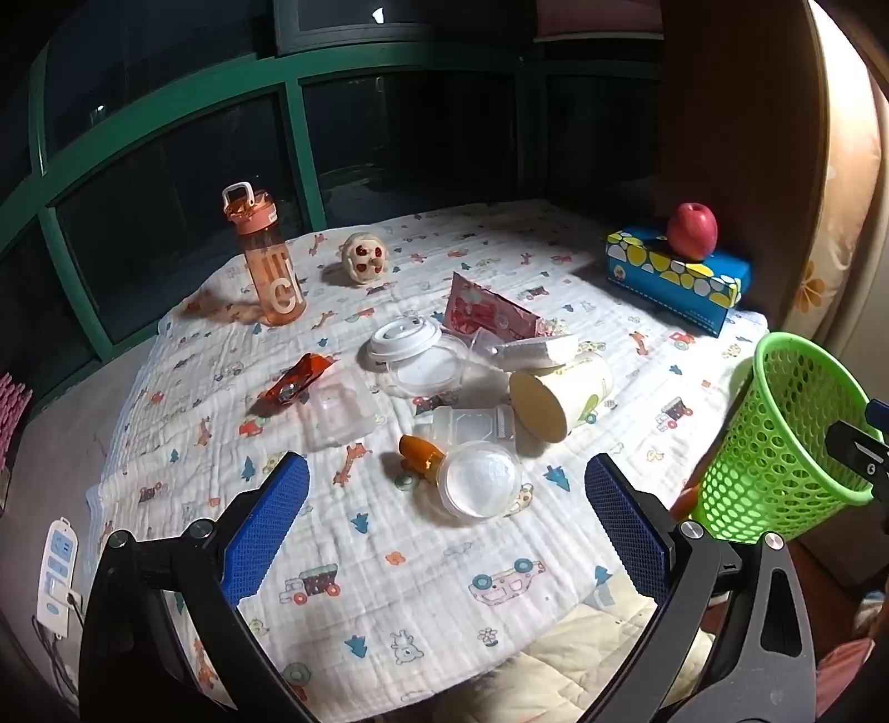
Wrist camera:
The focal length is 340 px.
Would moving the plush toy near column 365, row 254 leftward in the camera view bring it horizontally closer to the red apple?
No
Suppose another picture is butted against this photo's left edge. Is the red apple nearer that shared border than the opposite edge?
No
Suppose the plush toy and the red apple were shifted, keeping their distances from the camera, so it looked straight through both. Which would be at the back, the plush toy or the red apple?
The plush toy
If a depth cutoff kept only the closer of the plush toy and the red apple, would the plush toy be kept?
No
